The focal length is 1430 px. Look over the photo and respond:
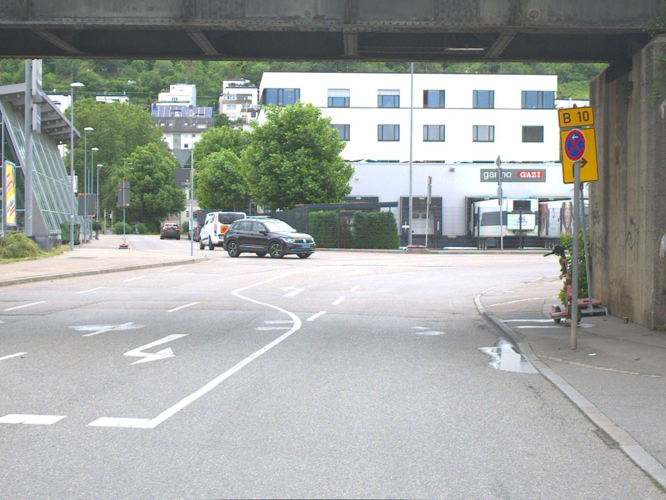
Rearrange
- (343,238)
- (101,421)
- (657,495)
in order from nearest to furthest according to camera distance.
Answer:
(657,495) < (101,421) < (343,238)

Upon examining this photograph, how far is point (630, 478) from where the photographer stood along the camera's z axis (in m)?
9.22

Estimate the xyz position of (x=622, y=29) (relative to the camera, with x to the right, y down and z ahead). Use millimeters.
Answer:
(4248, -3214, 21011)

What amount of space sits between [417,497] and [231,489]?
112 cm

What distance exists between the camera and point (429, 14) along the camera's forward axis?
21.3 meters

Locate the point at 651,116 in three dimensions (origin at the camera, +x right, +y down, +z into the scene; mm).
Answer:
(4790, -1988, 21536)

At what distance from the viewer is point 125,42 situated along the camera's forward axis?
25430mm

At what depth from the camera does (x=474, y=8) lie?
69.5 ft

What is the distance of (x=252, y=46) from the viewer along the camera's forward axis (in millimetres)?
25391

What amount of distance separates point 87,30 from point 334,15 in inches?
148

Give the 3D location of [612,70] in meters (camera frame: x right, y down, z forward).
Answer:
(4.65, -2.97, 23.87)

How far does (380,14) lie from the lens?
69.9 feet

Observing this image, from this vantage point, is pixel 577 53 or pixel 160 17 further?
pixel 577 53

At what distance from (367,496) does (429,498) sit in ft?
1.22

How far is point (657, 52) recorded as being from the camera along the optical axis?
69.1ft

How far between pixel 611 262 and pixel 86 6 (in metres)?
10.1

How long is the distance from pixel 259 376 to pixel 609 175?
10.3 m

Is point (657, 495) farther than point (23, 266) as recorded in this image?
No

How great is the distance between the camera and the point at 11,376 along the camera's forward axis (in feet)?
47.8

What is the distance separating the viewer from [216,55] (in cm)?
2526

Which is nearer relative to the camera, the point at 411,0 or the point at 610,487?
the point at 610,487

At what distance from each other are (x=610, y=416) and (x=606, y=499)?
393 centimetres

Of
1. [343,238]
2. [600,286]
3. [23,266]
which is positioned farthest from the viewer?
[343,238]
